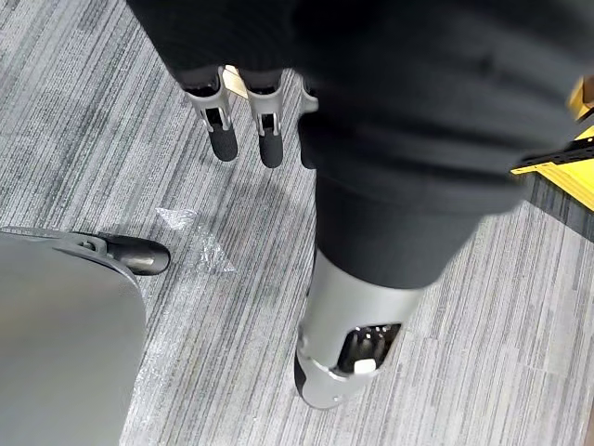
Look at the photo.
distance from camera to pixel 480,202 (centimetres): 6.0
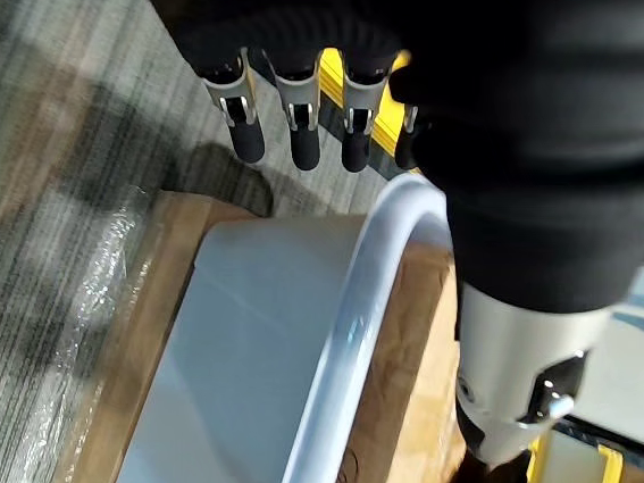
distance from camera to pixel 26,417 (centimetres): 43.5
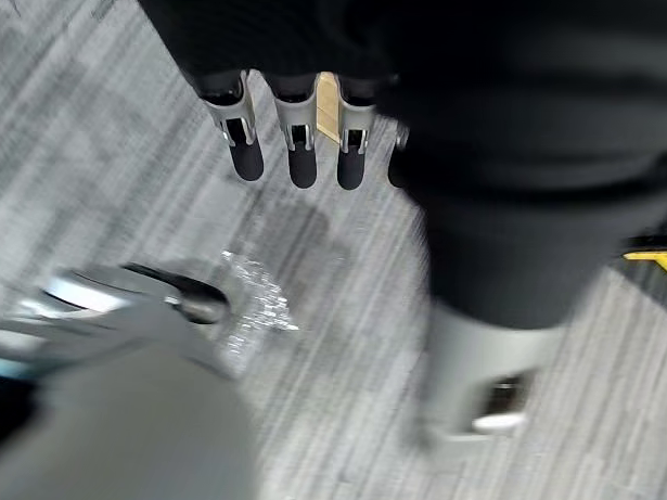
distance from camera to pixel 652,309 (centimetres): 77.7
